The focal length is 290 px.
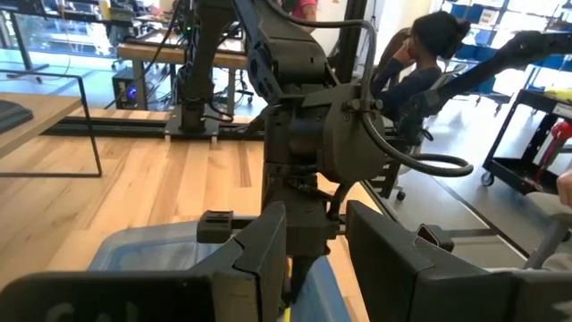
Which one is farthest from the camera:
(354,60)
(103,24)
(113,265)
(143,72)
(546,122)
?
(103,24)

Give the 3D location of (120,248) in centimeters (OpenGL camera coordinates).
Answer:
(-22.4, -11.2, -38.2)

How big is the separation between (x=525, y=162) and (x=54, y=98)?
10.760ft

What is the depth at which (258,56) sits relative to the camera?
287 millimetres

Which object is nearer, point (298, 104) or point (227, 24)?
point (298, 104)

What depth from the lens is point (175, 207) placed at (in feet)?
1.574

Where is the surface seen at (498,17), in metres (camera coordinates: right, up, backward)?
(2.692, 1.881, -3.679)

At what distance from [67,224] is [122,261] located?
12.0cm

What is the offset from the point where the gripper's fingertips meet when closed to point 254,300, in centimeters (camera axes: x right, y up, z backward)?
(-1.7, -0.7, 5.4)

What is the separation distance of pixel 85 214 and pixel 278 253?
0.473 metres

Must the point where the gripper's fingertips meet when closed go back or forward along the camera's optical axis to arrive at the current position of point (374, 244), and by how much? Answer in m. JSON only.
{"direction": "back", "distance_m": 0.031}

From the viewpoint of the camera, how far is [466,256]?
171.1 cm

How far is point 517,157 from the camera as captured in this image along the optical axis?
8.694 ft

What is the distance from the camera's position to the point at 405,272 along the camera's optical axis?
0.063m

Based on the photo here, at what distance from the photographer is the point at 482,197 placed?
2365 millimetres

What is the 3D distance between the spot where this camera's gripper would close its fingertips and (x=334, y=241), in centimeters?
36.7

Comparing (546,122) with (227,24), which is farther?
(546,122)

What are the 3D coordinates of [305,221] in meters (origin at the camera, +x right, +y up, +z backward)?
(0.014, -0.048, -0.244)

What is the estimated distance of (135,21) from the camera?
129.63 inches

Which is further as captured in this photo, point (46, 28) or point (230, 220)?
point (46, 28)

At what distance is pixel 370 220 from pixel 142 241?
0.393 meters

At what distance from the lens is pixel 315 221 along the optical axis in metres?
0.245

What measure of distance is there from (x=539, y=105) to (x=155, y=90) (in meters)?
3.106

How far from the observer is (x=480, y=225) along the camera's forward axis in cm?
200.2

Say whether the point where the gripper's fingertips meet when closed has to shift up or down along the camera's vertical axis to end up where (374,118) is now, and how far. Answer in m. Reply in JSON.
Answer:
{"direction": "up", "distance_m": 0.056}

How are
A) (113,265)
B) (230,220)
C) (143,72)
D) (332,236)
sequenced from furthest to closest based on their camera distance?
(143,72) > (113,265) > (230,220) > (332,236)

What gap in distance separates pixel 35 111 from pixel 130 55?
158.7cm
